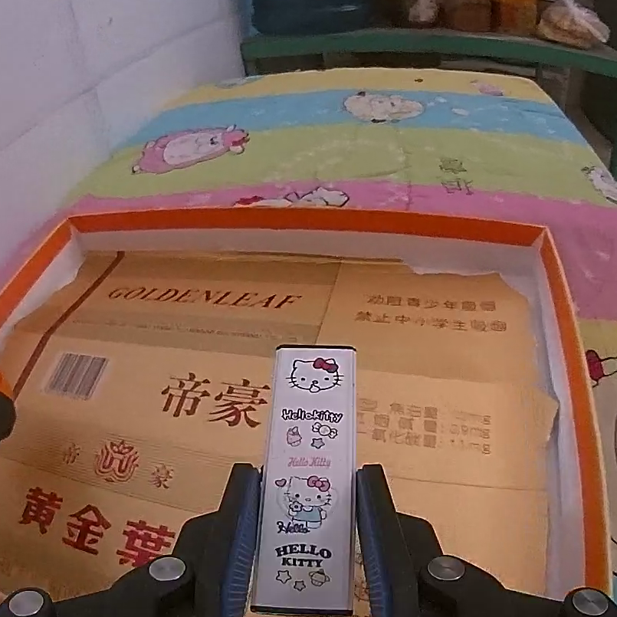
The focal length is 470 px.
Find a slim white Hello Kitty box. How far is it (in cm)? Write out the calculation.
Pixel: (311, 474)
Opposite edges: (263, 478), (353, 481)
Size in pixels = sqrt((353 - 263)^2 + (481 - 478)^2) = 90 px
Actual size ≈ 2.4 cm
Depth = focal length * actual size / size in pixels = 470 * 2.4 / 90 = 12.5 cm
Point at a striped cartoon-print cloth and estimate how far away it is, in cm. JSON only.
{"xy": [396, 136], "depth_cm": 38.8}
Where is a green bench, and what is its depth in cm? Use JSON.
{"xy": [443, 40], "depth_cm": 71.7}
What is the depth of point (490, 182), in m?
0.320
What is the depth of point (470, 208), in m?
0.297
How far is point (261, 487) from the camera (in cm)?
12.1
